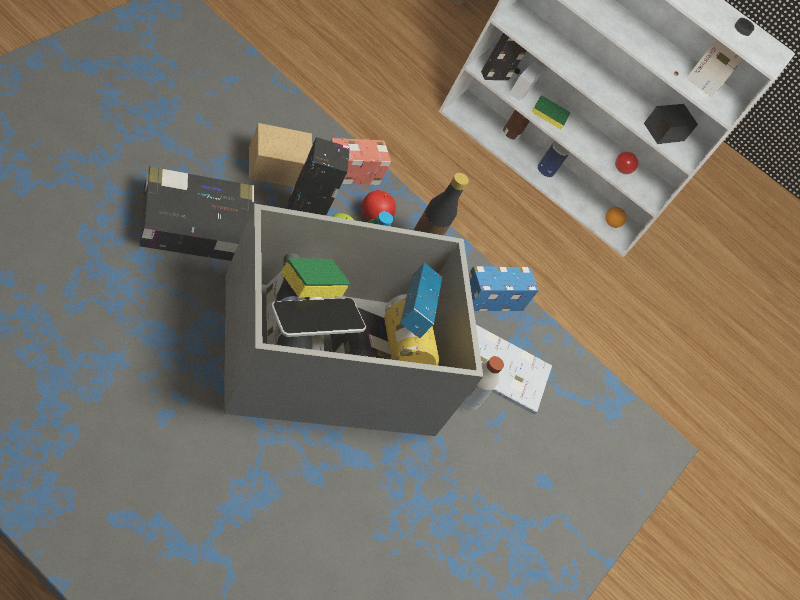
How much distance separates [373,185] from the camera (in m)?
2.376

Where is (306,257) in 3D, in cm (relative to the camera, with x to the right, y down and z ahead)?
(-17.4, -7.9, 205.8)

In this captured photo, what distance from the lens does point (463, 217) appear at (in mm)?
3516

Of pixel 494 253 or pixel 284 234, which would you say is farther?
pixel 494 253

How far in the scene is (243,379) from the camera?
1842 mm

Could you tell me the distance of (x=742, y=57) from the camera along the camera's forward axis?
3.064 metres

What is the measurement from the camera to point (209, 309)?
2045 mm

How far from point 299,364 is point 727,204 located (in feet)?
8.680

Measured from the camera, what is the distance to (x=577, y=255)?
11.823 feet

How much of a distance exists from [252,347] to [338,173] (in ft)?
1.515

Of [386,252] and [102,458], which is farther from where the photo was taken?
[386,252]

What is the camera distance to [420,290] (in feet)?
6.329

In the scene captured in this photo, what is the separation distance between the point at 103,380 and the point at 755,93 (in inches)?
88.00

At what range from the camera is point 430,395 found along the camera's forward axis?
1.937 metres

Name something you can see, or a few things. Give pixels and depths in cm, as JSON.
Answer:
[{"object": "box", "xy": [320, 177], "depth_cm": 211.3}, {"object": "bottle", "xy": [442, 208], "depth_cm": 218.3}]

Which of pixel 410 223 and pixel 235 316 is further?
pixel 410 223

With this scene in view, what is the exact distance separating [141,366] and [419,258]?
54.9 cm

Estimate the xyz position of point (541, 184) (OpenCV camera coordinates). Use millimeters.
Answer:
(477, -389, 3725)
